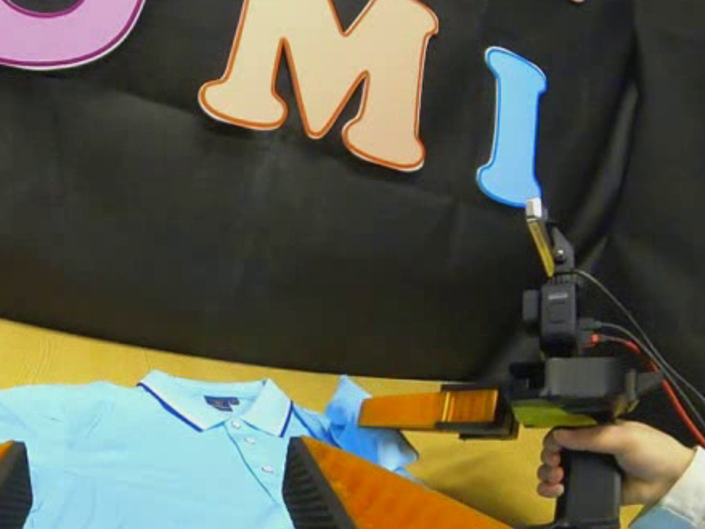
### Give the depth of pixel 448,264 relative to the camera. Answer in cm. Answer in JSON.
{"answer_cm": 79.1}

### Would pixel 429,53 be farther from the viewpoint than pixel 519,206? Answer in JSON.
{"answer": false}

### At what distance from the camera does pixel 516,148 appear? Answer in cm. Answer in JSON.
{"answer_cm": 80.3}

